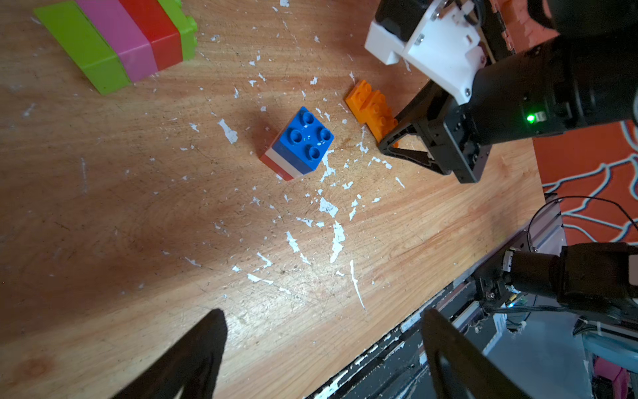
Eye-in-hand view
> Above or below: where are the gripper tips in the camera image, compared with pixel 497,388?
Above.
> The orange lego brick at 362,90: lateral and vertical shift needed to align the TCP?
4.4 cm to the right and 7.1 cm up.
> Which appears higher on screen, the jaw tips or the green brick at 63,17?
The green brick at 63,17.
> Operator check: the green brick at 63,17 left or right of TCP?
Left.
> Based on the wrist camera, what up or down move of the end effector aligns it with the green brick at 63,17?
11.3 cm up.
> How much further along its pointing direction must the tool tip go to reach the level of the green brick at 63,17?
8.5 cm.
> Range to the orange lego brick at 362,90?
24.7 cm.
